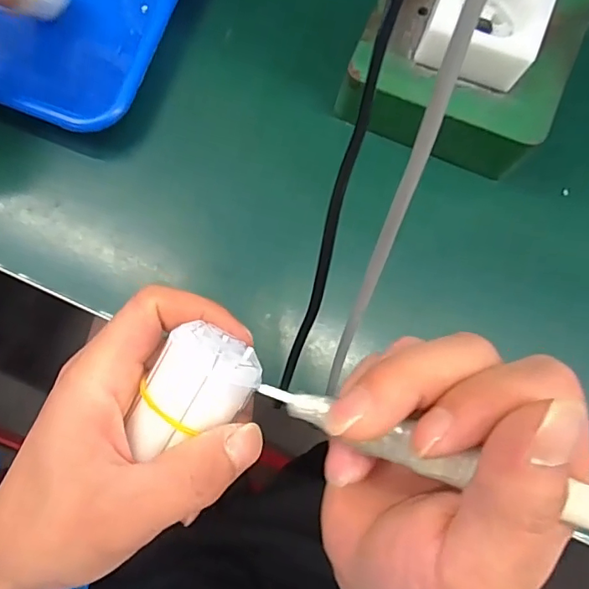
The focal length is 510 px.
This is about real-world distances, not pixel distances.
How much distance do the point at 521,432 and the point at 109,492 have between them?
0.128 meters

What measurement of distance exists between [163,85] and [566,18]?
0.261 metres

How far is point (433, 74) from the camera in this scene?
0.335 meters

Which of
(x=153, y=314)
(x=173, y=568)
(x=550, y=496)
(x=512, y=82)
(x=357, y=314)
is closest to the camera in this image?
(x=550, y=496)

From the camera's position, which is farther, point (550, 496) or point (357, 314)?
point (357, 314)

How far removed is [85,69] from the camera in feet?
1.302

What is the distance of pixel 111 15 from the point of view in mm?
397

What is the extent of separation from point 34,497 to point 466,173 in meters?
0.324

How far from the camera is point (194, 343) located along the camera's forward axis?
18.7 centimetres

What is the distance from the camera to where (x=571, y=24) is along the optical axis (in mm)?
349

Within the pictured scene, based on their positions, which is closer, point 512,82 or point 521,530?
point 521,530

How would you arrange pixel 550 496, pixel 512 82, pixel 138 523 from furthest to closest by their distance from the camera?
pixel 512 82
pixel 138 523
pixel 550 496

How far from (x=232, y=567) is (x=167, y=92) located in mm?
390

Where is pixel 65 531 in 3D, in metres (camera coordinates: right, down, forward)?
(-0.079, 0.082, 0.166)

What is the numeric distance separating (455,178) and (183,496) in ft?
0.936

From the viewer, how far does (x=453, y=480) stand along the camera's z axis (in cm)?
16.6

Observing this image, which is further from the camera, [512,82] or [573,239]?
[573,239]

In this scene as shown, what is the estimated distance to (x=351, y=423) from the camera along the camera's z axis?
156 millimetres

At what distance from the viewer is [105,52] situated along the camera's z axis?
402 millimetres

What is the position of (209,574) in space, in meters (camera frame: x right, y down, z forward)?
(-0.074, 0.240, 0.428)

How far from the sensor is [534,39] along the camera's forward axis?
0.309 m

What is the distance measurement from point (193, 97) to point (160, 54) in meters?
0.042

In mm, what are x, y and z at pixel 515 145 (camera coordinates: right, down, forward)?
(131, -90, 337)
